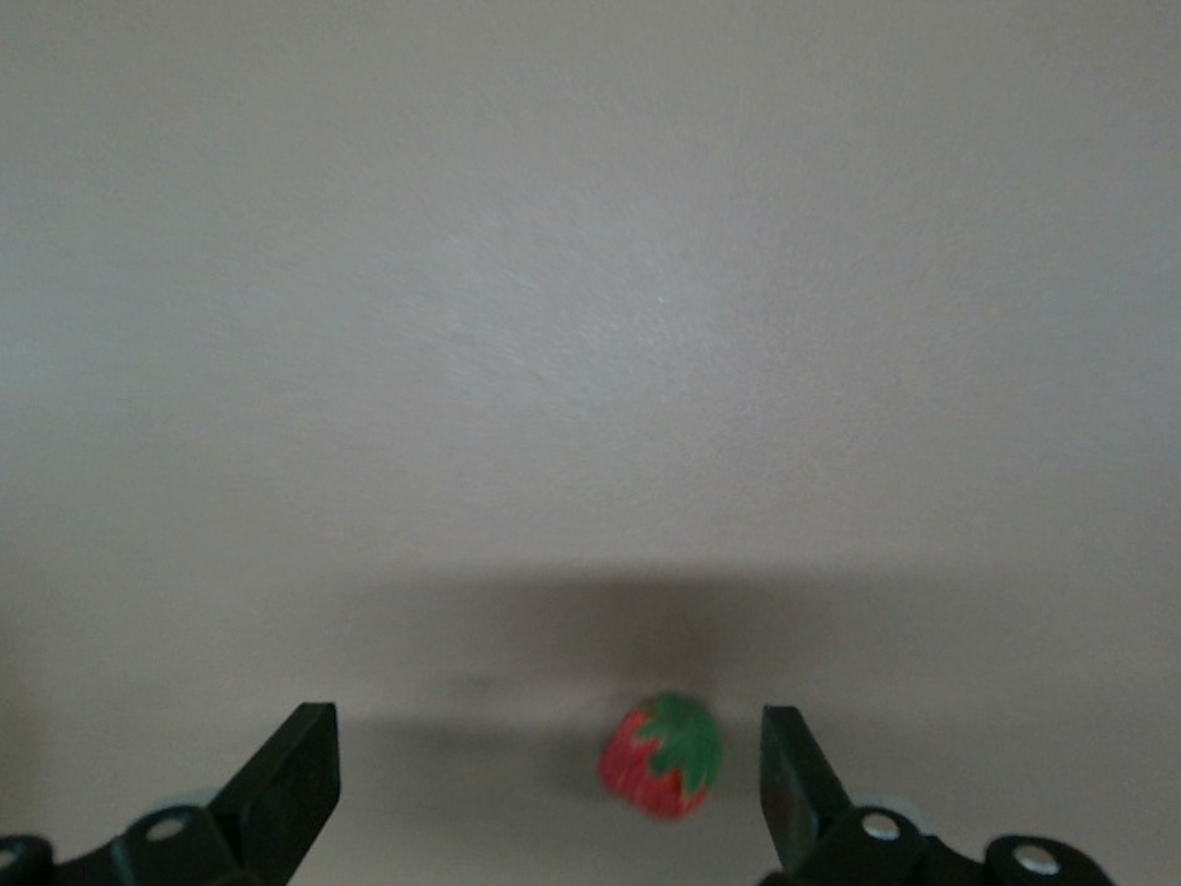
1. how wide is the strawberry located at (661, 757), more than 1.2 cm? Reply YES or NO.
YES
